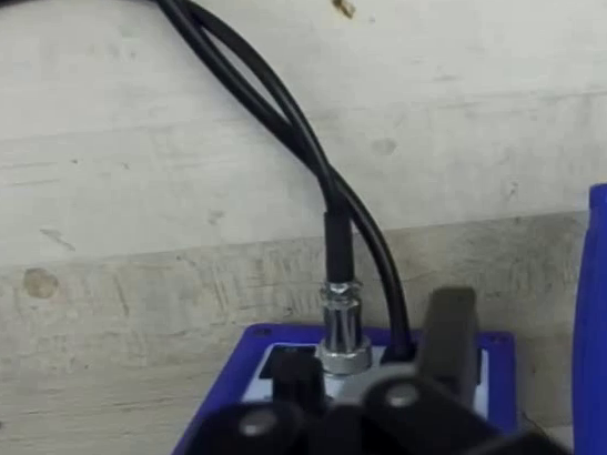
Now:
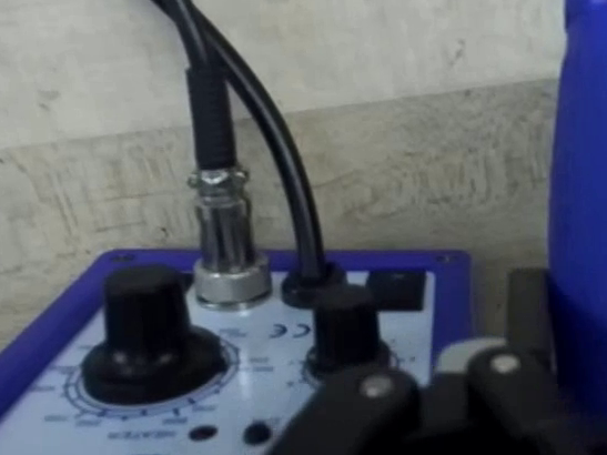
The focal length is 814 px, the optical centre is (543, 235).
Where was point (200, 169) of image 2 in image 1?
[329, 281]
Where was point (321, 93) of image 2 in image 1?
[410, 217]
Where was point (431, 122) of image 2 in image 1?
[489, 239]
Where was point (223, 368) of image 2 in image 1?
hidden
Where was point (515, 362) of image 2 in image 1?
on the gripper
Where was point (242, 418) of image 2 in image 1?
out of view
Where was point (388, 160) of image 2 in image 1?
[456, 265]
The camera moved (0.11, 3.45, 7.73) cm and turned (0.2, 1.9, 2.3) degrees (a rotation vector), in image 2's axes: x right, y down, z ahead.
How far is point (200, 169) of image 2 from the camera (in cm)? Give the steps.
Same point in image 1: (329, 281)
Lens distortion: small
Corrected for the turn = (329, 281) rotated by (-0.2, -1.9, -2.3) degrees = (302, 293)
Shift in y = 293 - 169 = 124 px
Pixels from centre = 293 - 235 = 58 px
Depth = (focal length * move down - pixels from centre * move ahead) / shift = (814 * 3.45 - 58 * 7.73) / 124 = (2808.3 - 448.34) / 124 = 2359.96 / 124 = 19.0 cm
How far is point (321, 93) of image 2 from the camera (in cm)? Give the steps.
Same point in image 1: (410, 217)
Lens distortion: small
Corrected for the turn = (410, 217) rotated by (-0.2, -1.9, -2.3) degrees = (382, 226)
Shift in y = 226 - 93 = 133 px
Pixels from centre = 226 - 235 = -9 px
Depth = (focal length * move down - pixels from centre * move ahead) / shift = (814 * 3.45 - (-9) * 7.73) / 133 = (2808.3 - (-69.57)) / 133 = 2877.87 / 133 = 21.6 cm
